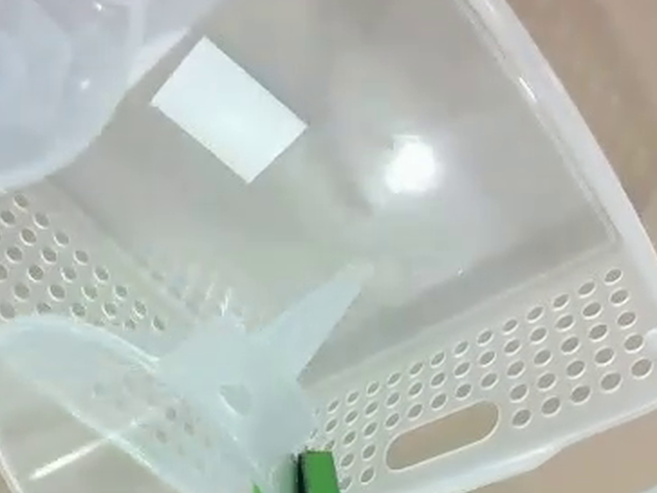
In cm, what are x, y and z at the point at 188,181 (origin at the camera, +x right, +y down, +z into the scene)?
(-5.8, -2.8, 26.9)

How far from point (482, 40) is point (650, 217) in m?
0.102

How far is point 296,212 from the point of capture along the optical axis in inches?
10.63

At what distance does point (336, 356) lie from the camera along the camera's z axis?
312 mm

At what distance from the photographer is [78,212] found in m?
0.282

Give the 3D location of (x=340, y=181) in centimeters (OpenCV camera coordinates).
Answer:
(0.5, -2.6, 26.0)

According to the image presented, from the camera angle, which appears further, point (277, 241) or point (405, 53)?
point (277, 241)

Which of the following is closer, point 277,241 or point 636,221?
point 636,221

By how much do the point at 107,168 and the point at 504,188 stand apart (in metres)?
0.165

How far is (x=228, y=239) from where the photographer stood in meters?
0.283

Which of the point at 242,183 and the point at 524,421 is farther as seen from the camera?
the point at 242,183

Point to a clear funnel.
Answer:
(114, 419)

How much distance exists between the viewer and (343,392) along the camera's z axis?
30.7 cm

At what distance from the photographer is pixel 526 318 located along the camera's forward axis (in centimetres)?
25.9

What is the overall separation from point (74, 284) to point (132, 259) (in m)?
0.034

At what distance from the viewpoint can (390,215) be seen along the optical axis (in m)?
0.264

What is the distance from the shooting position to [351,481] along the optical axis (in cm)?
26.6

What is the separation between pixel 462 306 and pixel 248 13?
0.152 meters
